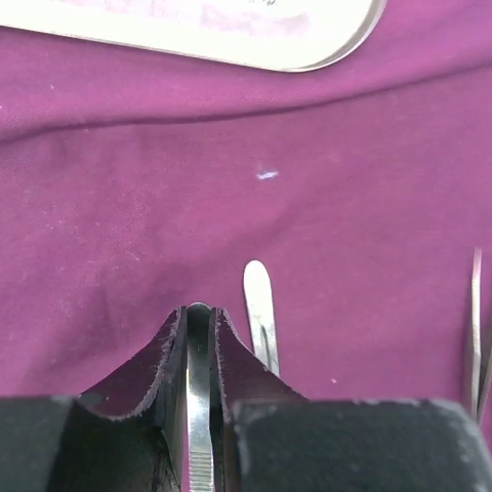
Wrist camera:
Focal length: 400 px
- tool tip to the thin silver instrument @ [256, 284] along axis: 1.0 inches
- tool tip to the cloth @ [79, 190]: 2.7 inches
- the thin silver instrument @ [256, 284] side relative to gripper (left/right): right
